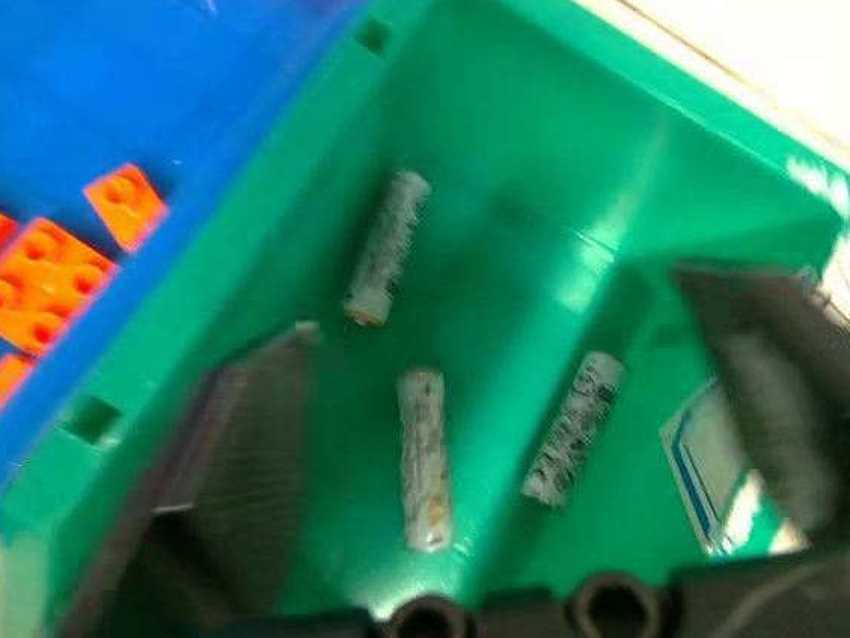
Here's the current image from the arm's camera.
How far should the jaws open to grab the battery located at (374, 282)?
About 1.2 centimetres.
Compute the depth of the battery located at (374, 282) in camera coordinates.
About 18.3 centimetres.
How long would the battery located at (374, 282) be if I held it up to a ruler?
About 5.1 centimetres.
